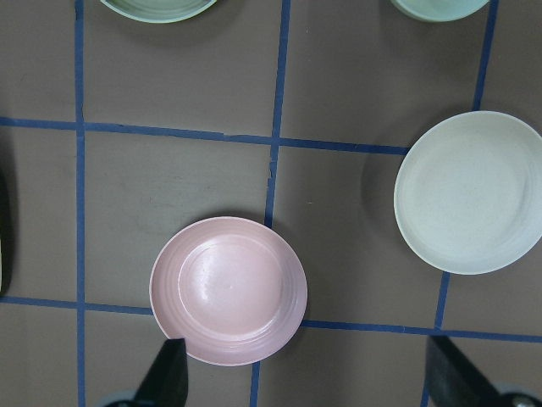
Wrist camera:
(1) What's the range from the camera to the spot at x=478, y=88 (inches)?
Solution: 18.8 inches
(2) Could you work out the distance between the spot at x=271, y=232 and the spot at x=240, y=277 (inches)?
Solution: 3.0 inches
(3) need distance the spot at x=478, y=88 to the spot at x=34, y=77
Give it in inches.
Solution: 21.3 inches
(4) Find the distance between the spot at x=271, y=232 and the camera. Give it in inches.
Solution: 19.5 inches
